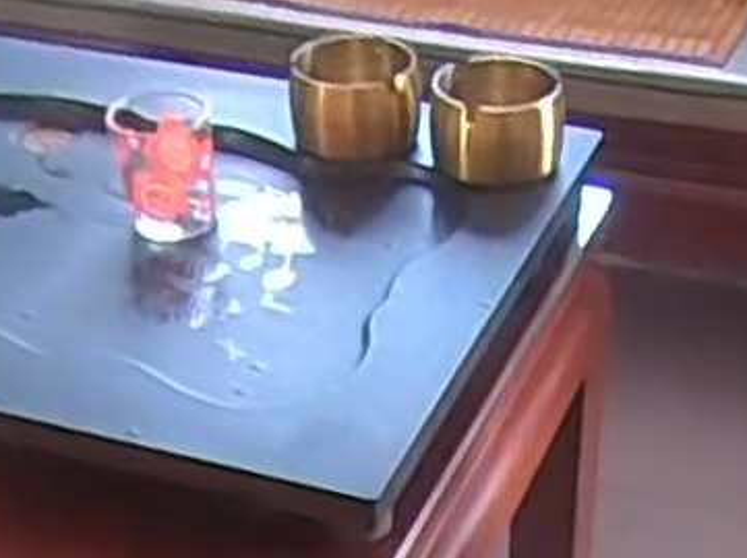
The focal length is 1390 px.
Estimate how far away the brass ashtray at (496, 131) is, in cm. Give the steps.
Endpoints: (428, 122), (564, 122)
Actual span: about 8.1 cm
Span in the image = 564 - 428 = 136 px
Depth = focal length * actual span / span in the image = 1390 * 8.1 / 136 = 82.8 cm
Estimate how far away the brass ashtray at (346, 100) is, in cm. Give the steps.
Endpoints: (354, 33), (354, 168)
Actual span: about 8.2 cm
Span in the image = 168 - 33 = 135 px
Depth = focal length * actual span / span in the image = 1390 * 8.2 / 135 = 84.4 cm
